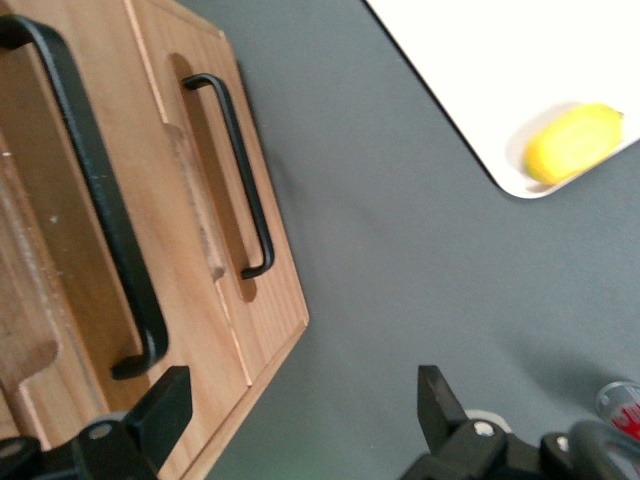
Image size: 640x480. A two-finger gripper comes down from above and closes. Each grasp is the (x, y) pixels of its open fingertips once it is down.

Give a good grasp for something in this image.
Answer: [[543, 111], [589, 174]]

